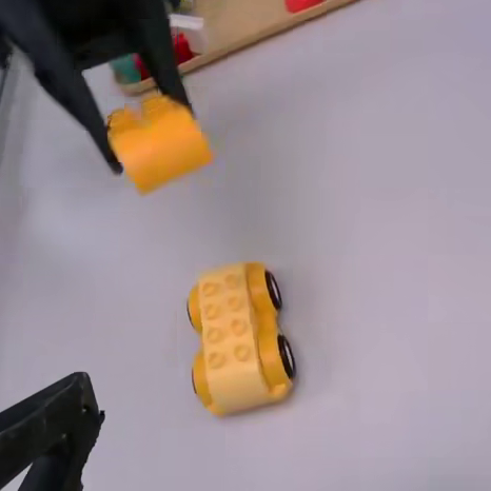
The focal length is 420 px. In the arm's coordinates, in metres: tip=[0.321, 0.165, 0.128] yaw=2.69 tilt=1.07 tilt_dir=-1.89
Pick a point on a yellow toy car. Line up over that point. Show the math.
Yellow toy car: at (244, 361)
Where the gripper would land: (366, 469)
Gap right in the image ≈ -0.062 m
Gap up in the image ≈ 0.054 m
Image right, in the arm's axes = (cos(yaw), sin(yaw)) = (cos(2.69), sin(2.69)) = (-0.900, 0.436)
Image up, in the arm's axes = (-sin(yaw), cos(yaw)) = (-0.436, -0.900)
Move = gap right * image right + gap up * image up = -0.062 * (-0.900, 0.436) + 0.054 * (-0.436, -0.900) = (0.032, -0.076) m
Target = tip + move = (0.321, 0.165) + (0.032, -0.076) = (0.353, 0.089) m
Distance to move = sqrt(0.032^2 + (-0.076)^2) = 0.082 m
Lined up before moving (within 0.02 m)? 0.082 >= 0.02, so no
